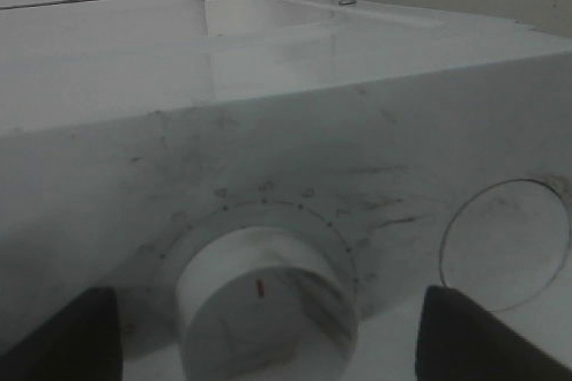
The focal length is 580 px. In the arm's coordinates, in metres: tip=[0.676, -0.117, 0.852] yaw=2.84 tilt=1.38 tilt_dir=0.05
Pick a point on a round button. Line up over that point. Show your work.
Round button: pixel (505, 243)
Spot straight below the gripper: (265, 330)
Error right in the picture ≈ -0.012 m, after correcting for the viewing angle (in raw pixels, the point is right of the landing spot)
Error up in the picture ≈ 0.002 m
Picture right, in the arm's axes = (cos(yaw), sin(yaw)) = (cos(2.84), sin(2.84)) = (-0.955, 0.297)
Picture up, in the arm's axes = (-sin(yaw), cos(yaw)) = (-0.297, -0.955)
Move = error right × picture right + error up × picture up = -0.012 × (-0.955, 0.297) + 0.002 × (-0.297, -0.955) = (0.011, -0.005) m
New position = tip + move = (0.676, -0.117) + (0.011, -0.005) = (0.687, -0.122) m
Length of the move = √(0.011² + (-0.005)²) = 0.012 m
Lined up to begin with (within 0.02 m)? 0.012 < 0.02, so yes
